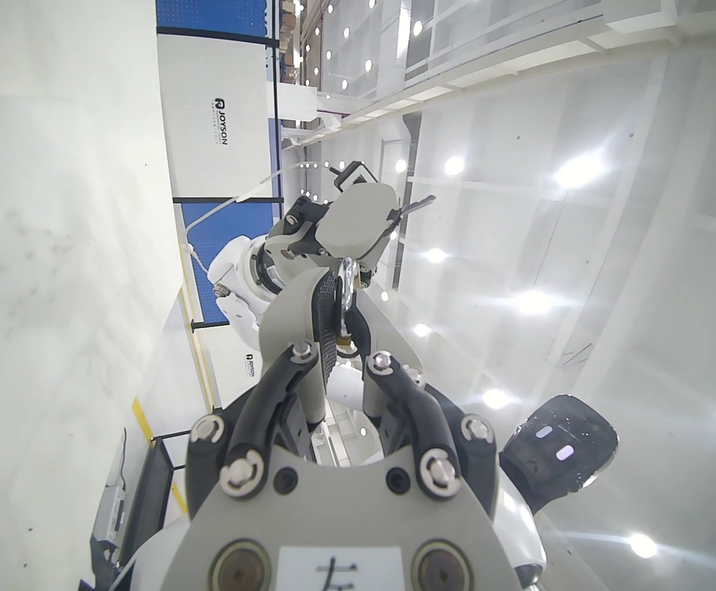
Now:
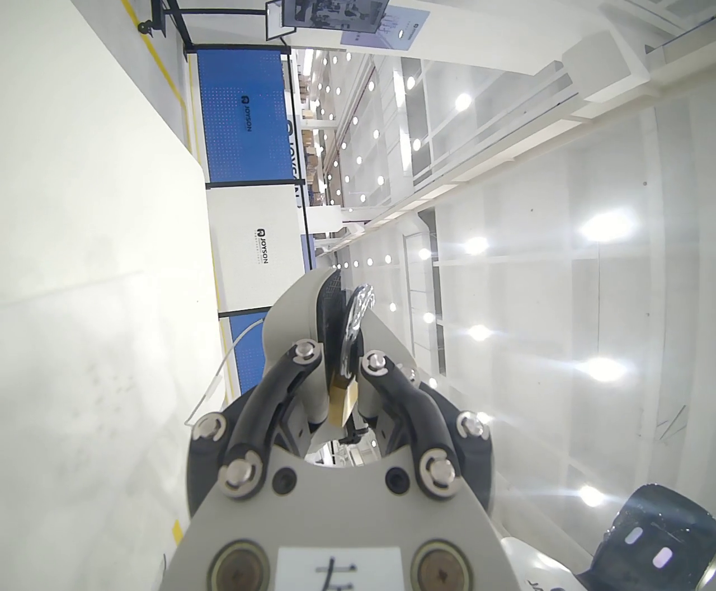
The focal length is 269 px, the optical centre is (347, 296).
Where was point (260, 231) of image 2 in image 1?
[219, 102]
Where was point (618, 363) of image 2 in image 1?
[547, 299]
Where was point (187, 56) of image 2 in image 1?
out of view
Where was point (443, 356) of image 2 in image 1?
[399, 273]
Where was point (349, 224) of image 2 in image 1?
[324, 114]
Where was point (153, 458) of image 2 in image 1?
[106, 332]
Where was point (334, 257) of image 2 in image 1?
[303, 152]
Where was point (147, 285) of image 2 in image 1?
[81, 123]
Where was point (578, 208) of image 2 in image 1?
[562, 145]
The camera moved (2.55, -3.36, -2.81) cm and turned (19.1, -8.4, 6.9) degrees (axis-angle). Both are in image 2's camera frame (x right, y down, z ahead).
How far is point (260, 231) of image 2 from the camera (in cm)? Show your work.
In image 1: (219, 102)
Lens distortion: too large to triangulate
Depth by eye ≈ 300.2 cm
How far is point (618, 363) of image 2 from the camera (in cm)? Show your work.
In image 1: (547, 299)
Lens distortion: too large to triangulate
Depth by eye ≈ 393.0 cm
